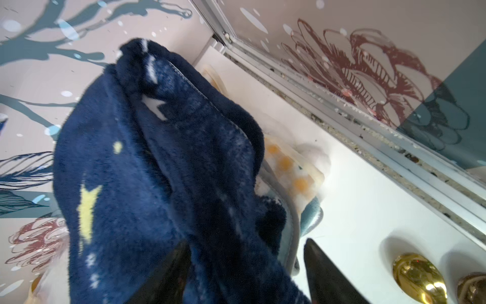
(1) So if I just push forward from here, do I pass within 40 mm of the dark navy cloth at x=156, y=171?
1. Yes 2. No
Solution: 2. No
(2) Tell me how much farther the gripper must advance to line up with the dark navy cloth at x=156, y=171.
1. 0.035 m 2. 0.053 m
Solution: 2. 0.053 m
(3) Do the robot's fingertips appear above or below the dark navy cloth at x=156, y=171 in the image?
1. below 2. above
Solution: 1. below
